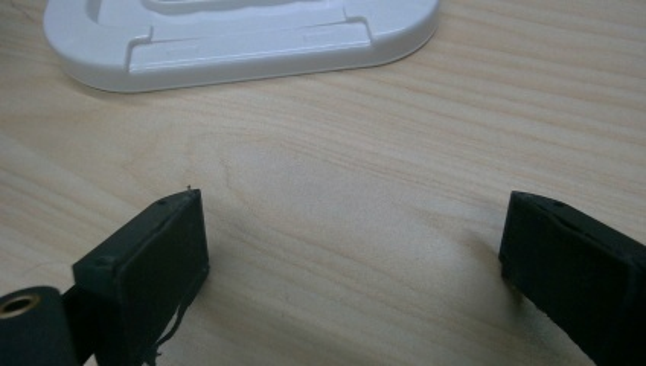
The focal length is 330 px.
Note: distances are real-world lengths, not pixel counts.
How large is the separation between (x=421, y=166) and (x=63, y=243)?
117 mm

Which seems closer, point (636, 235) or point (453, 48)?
point (636, 235)

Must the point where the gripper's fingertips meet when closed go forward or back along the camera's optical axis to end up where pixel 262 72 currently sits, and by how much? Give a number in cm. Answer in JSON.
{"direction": "forward", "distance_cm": 1.8}

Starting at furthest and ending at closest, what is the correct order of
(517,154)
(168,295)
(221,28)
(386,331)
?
(221,28) → (517,154) → (386,331) → (168,295)

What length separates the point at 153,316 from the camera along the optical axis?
2.40 inches

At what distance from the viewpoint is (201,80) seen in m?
0.129

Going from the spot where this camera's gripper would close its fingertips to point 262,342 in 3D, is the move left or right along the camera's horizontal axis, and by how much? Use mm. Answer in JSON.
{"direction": "left", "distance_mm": 25}

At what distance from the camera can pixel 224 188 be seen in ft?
0.362

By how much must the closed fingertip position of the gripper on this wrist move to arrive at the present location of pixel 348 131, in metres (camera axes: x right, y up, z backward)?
(0.001, 0.025, -0.008)

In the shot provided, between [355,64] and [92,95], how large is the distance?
105mm

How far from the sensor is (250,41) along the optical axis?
130 mm

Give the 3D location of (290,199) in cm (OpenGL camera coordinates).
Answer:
(-1.0, -0.5, -10.8)

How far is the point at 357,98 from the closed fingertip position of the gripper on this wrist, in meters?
0.042

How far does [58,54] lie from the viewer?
4.96 inches

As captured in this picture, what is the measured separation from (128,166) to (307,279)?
0.074 meters

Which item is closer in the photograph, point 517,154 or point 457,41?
point 517,154

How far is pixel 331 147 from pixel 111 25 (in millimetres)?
108

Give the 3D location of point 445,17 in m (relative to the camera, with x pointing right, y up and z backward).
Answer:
(0.056, 0.076, -0.151)

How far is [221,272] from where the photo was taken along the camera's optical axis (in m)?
0.097

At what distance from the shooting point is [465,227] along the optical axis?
0.103 metres

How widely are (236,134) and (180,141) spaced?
20 millimetres

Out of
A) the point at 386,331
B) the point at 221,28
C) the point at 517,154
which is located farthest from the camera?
the point at 221,28

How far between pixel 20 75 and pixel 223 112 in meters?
0.089

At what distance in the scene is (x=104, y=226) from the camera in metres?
0.104

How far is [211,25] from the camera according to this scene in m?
0.138

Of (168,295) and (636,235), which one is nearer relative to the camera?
(168,295)

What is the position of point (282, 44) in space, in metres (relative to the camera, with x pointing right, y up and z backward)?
(-0.016, 0.054, -0.129)
